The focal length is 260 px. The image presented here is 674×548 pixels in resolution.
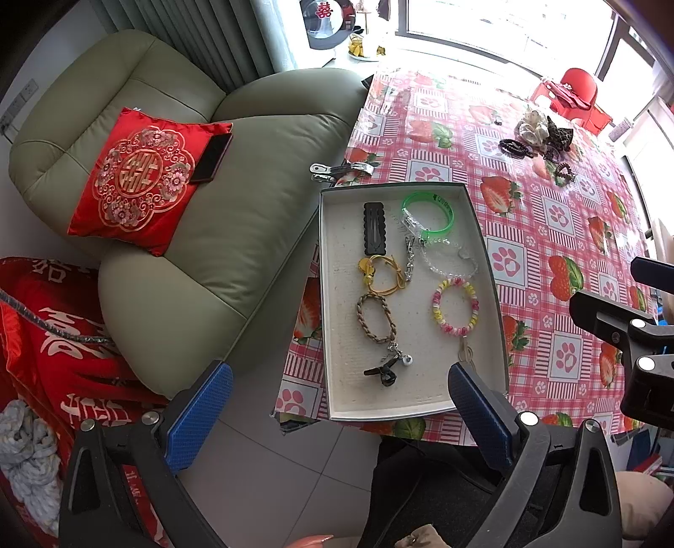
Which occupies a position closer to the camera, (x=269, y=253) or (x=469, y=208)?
(x=469, y=208)

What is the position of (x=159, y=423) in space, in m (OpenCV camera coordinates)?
(-0.059, 0.044, 0.061)

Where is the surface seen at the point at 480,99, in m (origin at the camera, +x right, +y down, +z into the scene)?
(0.341, -0.458, 0.438)

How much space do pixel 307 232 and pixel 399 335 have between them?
1.155ft

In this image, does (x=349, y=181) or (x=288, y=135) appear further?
(x=288, y=135)

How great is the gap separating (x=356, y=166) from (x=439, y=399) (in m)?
0.363

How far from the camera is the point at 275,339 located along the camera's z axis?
0.617 meters

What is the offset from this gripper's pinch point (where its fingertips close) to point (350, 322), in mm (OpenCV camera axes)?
(13, 7, 184)

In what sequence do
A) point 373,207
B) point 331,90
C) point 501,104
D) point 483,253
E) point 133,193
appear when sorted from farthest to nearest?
point 331,90 → point 133,193 → point 501,104 → point 373,207 → point 483,253

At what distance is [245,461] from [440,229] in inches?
39.03

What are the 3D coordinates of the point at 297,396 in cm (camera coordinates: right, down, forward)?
(-5.0, 12.8, 28.6)

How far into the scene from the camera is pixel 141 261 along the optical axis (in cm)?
50.5

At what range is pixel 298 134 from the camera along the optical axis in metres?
0.541

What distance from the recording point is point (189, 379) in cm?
41.9

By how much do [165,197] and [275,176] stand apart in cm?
29.6

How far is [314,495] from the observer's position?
0.716 m

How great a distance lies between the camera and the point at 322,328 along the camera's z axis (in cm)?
28.6

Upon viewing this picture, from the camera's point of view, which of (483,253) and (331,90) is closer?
(483,253)

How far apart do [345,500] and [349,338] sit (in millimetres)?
798

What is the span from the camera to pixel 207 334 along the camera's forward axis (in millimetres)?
443

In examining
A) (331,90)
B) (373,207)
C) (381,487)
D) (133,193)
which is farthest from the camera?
(331,90)

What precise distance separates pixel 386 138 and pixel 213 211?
1.312ft

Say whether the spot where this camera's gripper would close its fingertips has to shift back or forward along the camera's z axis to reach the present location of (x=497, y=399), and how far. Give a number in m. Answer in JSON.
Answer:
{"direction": "back", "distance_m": 0.055}

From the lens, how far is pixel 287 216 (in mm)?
518

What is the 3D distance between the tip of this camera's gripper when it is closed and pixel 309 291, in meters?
0.192

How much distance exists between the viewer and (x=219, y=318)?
458 mm

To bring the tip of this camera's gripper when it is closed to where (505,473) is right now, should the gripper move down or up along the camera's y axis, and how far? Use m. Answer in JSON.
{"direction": "down", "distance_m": 0.022}
